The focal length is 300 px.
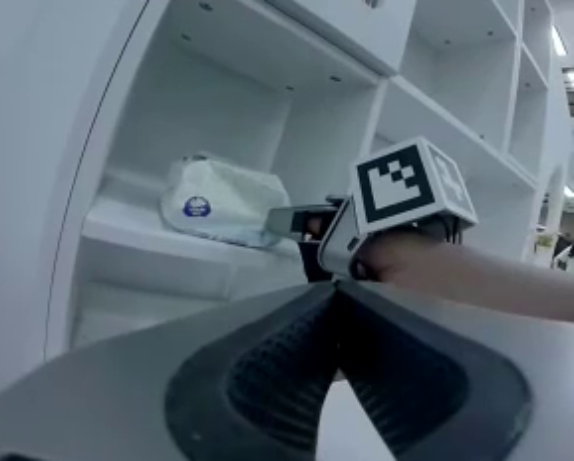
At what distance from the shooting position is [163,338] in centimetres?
8.0

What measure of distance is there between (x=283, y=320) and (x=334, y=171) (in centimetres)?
31.2

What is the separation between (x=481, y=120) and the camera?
0.572 meters

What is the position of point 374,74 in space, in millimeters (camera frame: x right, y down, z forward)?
(106, -186, 319)

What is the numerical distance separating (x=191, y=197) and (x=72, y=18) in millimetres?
186

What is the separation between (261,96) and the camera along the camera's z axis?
48.9 centimetres

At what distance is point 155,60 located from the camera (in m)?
0.395

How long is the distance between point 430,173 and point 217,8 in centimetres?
26.3

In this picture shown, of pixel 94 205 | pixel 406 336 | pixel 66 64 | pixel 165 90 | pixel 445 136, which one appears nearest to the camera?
pixel 406 336

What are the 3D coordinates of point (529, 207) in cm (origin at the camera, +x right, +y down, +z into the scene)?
(69.8, -2.0, 72.5)

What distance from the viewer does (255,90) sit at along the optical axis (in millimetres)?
480

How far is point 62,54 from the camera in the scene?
183mm

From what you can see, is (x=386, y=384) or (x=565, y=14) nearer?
(x=386, y=384)

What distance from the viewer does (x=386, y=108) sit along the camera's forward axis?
453 millimetres

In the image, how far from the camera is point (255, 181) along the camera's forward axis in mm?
330

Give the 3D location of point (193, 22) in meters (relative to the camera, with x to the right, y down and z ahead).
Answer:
(-0.122, -0.240, 0.298)

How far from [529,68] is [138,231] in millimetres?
940

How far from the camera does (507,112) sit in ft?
1.711

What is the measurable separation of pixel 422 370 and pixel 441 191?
0.478ft

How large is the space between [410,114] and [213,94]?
0.333 meters

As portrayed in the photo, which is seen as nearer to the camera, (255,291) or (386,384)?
(386,384)

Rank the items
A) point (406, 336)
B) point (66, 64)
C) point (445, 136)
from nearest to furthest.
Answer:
point (406, 336)
point (66, 64)
point (445, 136)

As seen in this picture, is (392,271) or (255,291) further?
(255,291)
